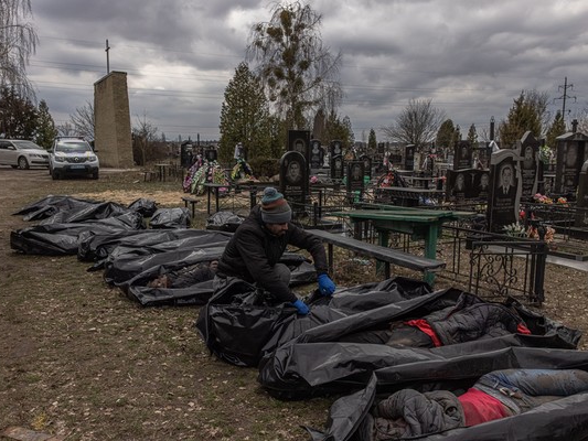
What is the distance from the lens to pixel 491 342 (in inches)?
143

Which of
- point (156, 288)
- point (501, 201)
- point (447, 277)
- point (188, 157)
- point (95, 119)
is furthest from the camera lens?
point (95, 119)

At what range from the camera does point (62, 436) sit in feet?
10.3

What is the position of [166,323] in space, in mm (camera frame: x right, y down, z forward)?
(-1319, 1063, 5190)

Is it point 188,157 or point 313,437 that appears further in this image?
point 188,157

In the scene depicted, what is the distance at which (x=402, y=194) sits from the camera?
13.1 meters

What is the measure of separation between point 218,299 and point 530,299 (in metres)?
3.82

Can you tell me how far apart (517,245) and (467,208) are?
242 inches

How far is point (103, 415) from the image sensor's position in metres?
3.39

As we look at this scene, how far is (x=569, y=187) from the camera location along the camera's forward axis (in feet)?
48.5

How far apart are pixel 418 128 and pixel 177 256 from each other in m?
48.7

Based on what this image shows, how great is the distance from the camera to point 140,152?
36.3 meters

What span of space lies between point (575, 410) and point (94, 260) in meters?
6.78

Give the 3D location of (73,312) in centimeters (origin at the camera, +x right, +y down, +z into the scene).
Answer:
(-242, 101, 550)

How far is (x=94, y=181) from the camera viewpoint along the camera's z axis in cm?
2092

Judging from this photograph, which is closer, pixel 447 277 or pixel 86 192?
pixel 447 277

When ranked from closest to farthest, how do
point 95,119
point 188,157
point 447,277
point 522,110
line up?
1. point 447,277
2. point 188,157
3. point 95,119
4. point 522,110

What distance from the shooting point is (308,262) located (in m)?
6.97

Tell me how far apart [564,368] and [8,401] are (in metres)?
3.87

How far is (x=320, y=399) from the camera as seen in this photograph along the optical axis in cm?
360

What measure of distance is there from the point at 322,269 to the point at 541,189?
12086mm

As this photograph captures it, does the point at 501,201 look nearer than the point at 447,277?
No

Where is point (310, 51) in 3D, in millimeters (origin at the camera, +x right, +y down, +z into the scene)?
(888, -9157, 27460)
